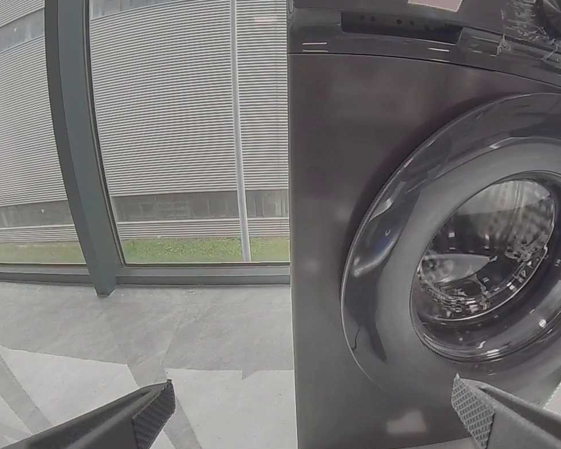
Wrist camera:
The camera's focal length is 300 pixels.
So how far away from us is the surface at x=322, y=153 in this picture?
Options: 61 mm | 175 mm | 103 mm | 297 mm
297 mm
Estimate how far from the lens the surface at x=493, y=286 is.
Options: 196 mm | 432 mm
432 mm
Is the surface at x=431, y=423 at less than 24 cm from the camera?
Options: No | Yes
No
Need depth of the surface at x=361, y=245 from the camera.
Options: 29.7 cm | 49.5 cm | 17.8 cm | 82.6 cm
29.7 cm
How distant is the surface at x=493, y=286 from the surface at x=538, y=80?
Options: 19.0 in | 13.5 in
13.5 in
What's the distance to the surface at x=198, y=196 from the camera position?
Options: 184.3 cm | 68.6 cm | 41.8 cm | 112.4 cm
112.4 cm
